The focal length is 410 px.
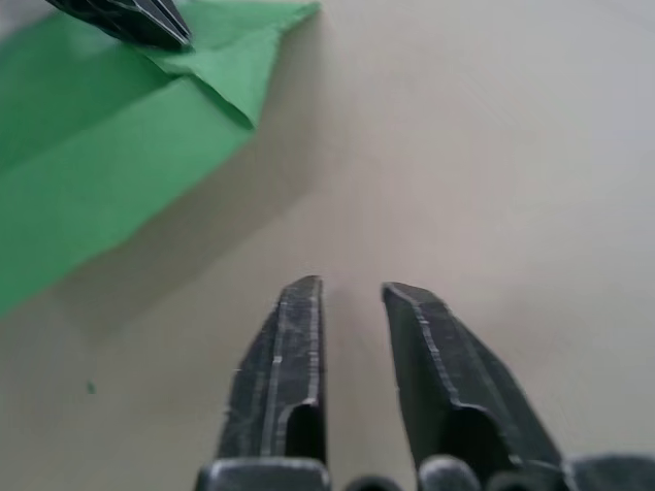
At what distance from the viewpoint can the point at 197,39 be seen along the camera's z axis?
156 mm

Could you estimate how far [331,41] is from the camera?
6.83 inches

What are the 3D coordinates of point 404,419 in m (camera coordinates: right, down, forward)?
(0.015, 0.034, 0.079)

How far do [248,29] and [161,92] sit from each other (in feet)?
0.155

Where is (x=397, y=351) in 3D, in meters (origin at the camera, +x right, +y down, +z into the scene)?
(0.015, 0.022, 0.086)

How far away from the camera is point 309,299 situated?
80mm

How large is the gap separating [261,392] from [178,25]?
0.474 feet

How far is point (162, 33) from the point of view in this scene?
0.147 meters

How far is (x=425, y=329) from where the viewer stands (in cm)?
7.3

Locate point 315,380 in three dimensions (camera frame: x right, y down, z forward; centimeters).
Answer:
(-0.2, 2.0, 6.2)

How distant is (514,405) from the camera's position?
61 mm

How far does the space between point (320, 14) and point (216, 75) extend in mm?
71

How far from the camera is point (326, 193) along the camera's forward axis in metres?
0.141

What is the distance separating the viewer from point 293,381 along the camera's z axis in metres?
0.062

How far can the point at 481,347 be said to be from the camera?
0.070 meters
